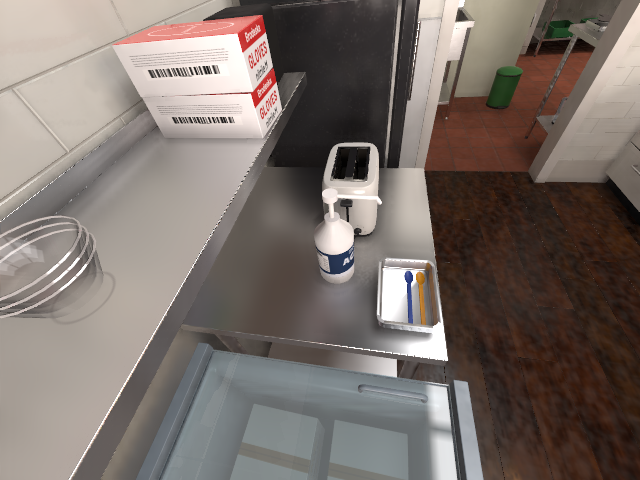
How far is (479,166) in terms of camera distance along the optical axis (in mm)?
2484

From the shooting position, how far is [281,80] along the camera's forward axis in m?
0.752

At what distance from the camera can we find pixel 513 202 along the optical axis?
2.141m

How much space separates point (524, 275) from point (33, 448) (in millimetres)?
2132

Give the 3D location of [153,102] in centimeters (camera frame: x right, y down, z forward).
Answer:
(-32.3, -26.7, 52.9)

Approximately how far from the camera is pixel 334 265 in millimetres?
700

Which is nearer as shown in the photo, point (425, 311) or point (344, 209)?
point (425, 311)

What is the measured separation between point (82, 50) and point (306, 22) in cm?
65.3

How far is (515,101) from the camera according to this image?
10.574ft

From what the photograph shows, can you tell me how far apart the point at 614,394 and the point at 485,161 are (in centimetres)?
192.3

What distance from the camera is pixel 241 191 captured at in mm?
450

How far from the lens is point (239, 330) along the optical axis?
705 mm

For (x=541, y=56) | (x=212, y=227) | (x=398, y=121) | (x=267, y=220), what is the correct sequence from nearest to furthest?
(x=212, y=227), (x=267, y=220), (x=398, y=121), (x=541, y=56)

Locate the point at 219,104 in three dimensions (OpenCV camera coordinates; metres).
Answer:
(-0.186, -0.251, 0.504)

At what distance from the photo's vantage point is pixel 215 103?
504 mm

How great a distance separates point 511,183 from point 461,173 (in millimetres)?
393

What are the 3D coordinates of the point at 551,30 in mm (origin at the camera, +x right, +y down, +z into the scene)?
(3310, -2995, 3894)

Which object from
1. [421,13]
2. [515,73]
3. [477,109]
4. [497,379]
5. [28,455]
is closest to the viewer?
[28,455]

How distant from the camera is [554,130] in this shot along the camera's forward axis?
2.045 meters

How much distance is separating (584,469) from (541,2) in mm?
5274

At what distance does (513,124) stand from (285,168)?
2940 millimetres

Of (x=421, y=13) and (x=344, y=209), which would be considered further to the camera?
(x=421, y=13)

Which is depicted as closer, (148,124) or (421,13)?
(148,124)
